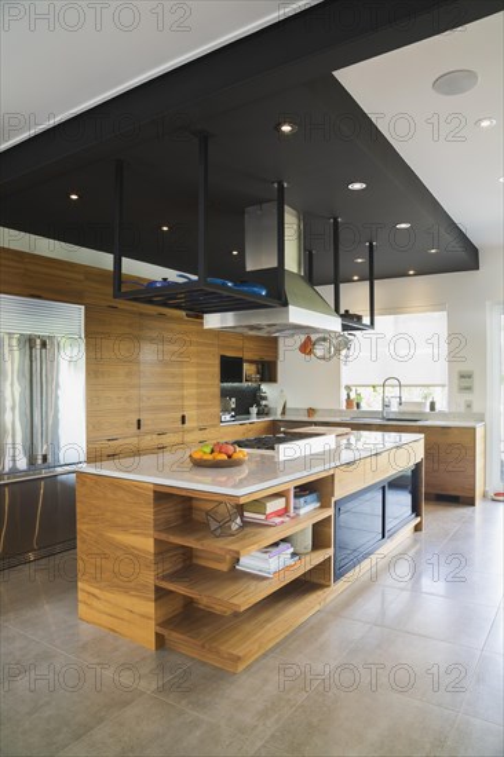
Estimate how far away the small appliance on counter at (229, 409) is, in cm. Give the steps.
Endpoints: (227, 397), (227, 422)
Actual span ≈ 34.9 cm
Apparent span = 422 - 397 = 25 px
Focal length ≈ 520 px
Depth = focal length * actual span / apparent span = 520 * 34.9 / 25 = 725.9 cm
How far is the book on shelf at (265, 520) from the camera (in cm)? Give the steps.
Endpoints: (243, 518), (293, 518)
Actual span ≈ 27.1 cm
Apparent span = 293 - 243 = 50 px
Depth = focal length * actual span / apparent span = 520 * 27.1 / 50 = 281.8 cm
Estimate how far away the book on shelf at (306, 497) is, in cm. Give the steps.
Endpoints: (293, 499), (319, 499)
Actual span ≈ 15.9 cm
Apparent span = 319 - 293 = 26 px
Depth = focal length * actual span / apparent span = 520 * 15.9 / 26 = 318.0 cm
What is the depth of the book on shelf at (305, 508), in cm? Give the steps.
Endpoints: (293, 513), (320, 505)
Actual span ≈ 16.4 cm
Apparent span = sqrt((320 - 293)^2 + (513 - 505)^2) = 28 px
Depth = focal length * actual span / apparent span = 520 * 16.4 / 28 = 304.6 cm
